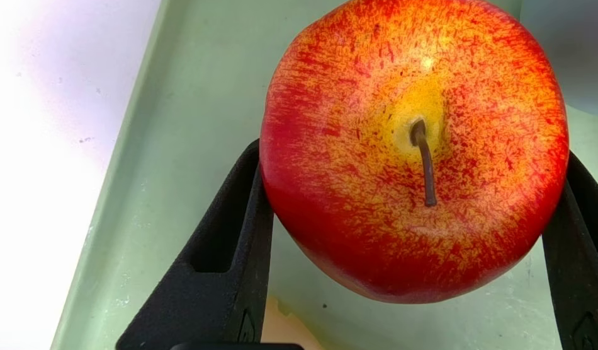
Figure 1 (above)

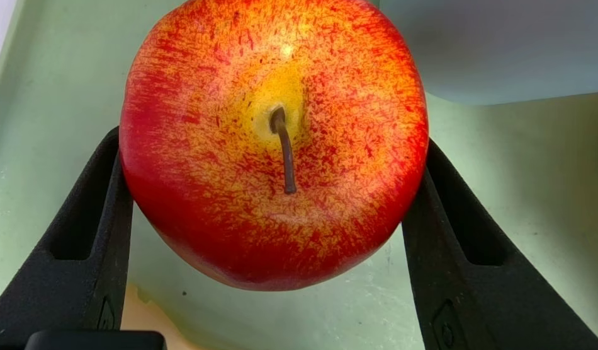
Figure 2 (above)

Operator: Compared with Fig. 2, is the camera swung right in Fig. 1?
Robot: no
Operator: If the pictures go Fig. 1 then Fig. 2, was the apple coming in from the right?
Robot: yes
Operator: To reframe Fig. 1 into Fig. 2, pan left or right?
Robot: right
